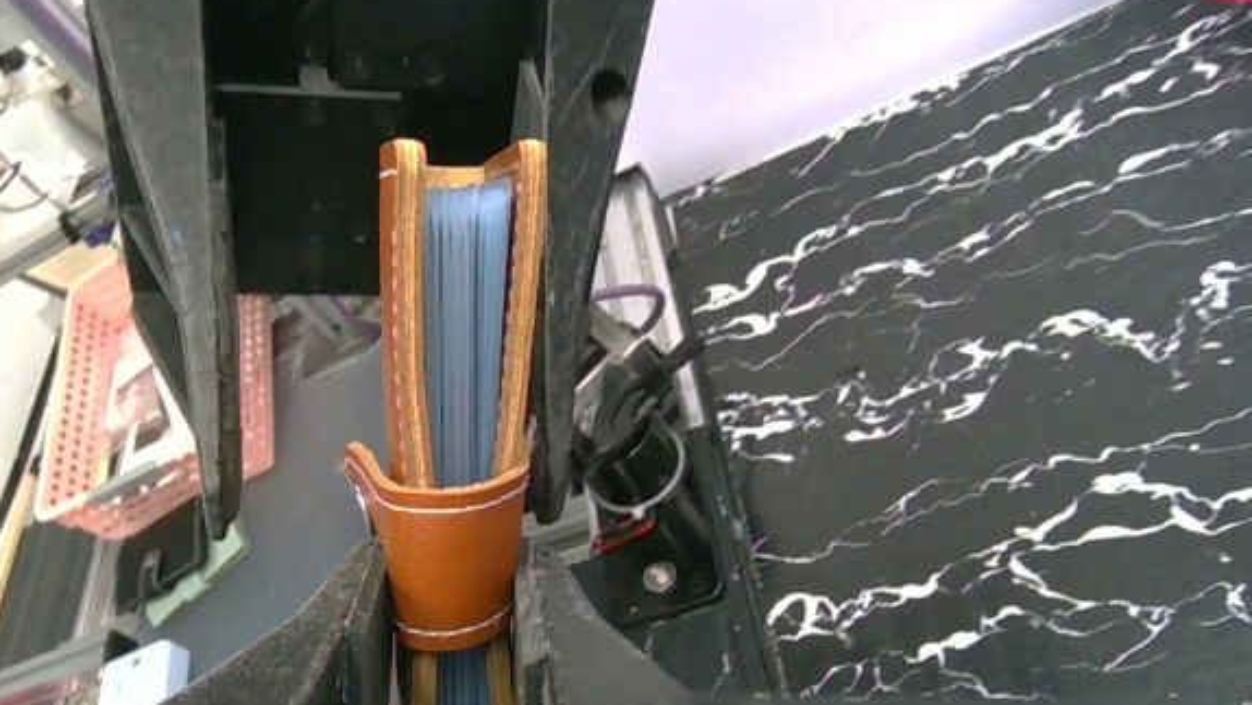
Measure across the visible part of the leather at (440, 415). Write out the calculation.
True span ≈ 6.7 cm
Opposite edges: (424, 648), (458, 169)
Apparent span = √((458 − 424)² + (648 − 169)²) = 480 px
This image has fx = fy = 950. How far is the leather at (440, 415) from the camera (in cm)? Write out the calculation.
Distance = focal length × true span ÷ apparent span = 950 × 6.7 ÷ 480 = 13.3 cm
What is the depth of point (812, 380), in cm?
59.3
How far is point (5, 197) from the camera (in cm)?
128.6
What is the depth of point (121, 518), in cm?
83.9
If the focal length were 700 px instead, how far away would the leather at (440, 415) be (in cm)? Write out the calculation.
Distance = focal length × true span ÷ apparent span = 700 × 6.7 ÷ 480 = 9.8 cm
